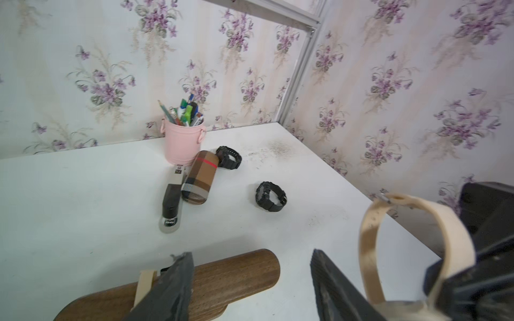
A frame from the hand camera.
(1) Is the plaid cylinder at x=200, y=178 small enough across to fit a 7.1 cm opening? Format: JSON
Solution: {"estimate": true}
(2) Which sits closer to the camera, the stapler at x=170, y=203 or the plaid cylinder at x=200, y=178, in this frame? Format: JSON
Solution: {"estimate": "stapler"}
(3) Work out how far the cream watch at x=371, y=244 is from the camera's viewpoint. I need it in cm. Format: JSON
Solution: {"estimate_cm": 13.2}
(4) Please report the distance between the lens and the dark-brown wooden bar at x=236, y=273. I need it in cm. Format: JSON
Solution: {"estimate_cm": 24.7}
